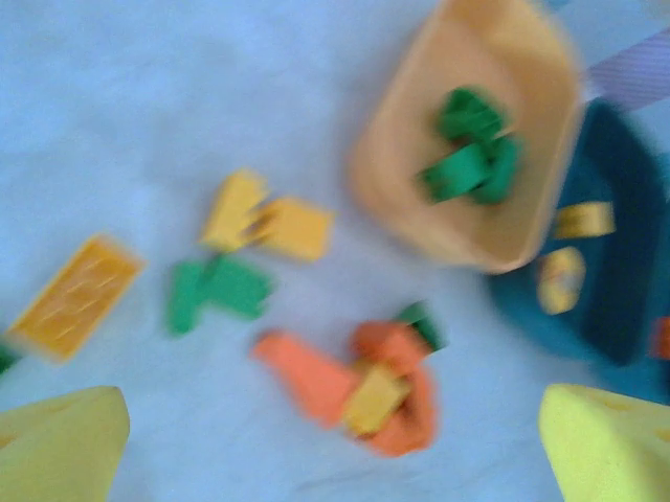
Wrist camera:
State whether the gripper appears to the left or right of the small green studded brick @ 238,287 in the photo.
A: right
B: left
A
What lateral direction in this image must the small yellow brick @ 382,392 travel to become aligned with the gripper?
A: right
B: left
B
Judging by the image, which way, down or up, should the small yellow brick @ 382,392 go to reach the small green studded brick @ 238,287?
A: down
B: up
B
